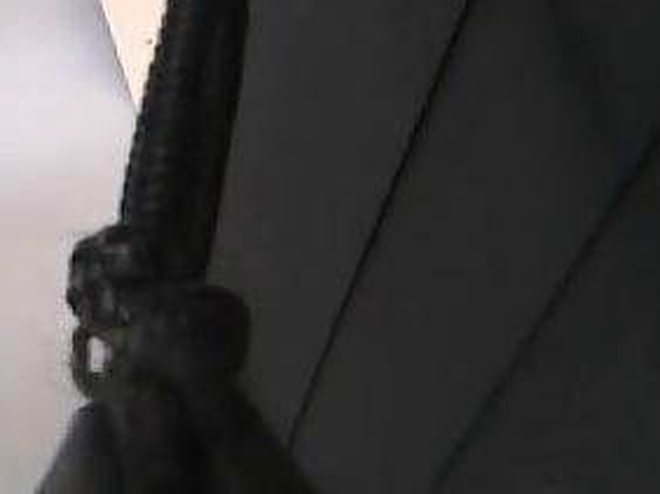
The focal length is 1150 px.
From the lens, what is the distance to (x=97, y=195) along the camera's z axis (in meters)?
0.43

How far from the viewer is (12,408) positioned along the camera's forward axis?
401mm

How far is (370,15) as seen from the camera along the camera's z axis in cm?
19.7

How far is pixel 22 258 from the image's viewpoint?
1.349 ft

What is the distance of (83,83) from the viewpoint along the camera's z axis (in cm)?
43.6

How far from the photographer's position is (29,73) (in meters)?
0.42

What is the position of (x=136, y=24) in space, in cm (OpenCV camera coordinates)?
(-7.1, -8.2, 41.8)

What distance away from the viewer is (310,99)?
220 millimetres

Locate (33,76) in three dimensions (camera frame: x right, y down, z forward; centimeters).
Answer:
(-11.2, -6.5, 42.6)

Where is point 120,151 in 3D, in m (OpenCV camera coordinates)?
(-0.081, -0.037, 0.439)

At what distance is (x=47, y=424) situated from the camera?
407 millimetres

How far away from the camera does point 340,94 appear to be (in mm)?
210
